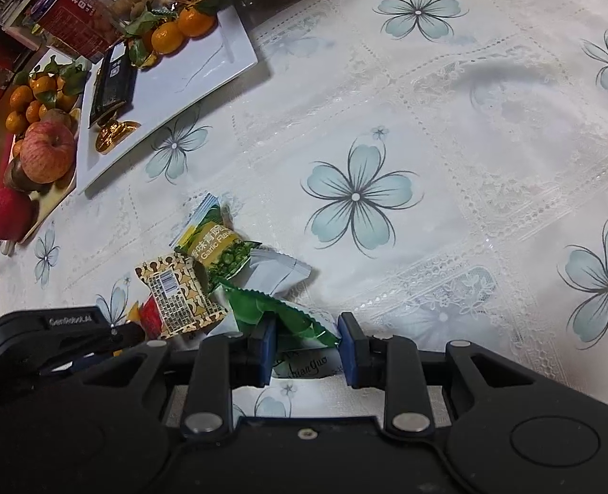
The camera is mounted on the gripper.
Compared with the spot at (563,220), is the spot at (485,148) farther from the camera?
Yes.
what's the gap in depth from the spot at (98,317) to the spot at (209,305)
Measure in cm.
4.6 cm.
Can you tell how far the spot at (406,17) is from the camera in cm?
24.7 cm.
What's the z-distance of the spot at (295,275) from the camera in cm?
22.4 cm.
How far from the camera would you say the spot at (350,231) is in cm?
22.9 cm.
